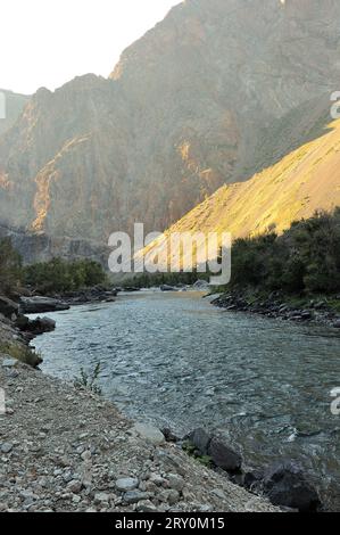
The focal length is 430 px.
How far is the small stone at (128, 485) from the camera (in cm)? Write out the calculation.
Opposite edges: (115, 484), (138, 484)
Real size ~ 36.2 cm
Size in the image = 138 - 115 = 23 px
Depth = focal length * real size / size in the image = 430 * 36.2 / 23 = 676.8 cm
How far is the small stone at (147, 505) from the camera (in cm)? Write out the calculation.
Opposite edges: (135, 508), (156, 507)
Real size ~ 31.1 cm
Size in the image = sqrt((156 - 135)**2 + (508 - 507)**2) = 21 px
Depth = focal length * real size / size in the image = 430 * 31.1 / 21 = 636.8 cm
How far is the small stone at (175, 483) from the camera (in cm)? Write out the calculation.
Opposite edges: (166, 477), (183, 484)
Real size ~ 30.6 cm
Size in the image = sqrt((183 - 166)**2 + (484 - 477)**2) = 18 px
Depth = focal length * real size / size in the image = 430 * 30.6 / 18 = 731.0 cm
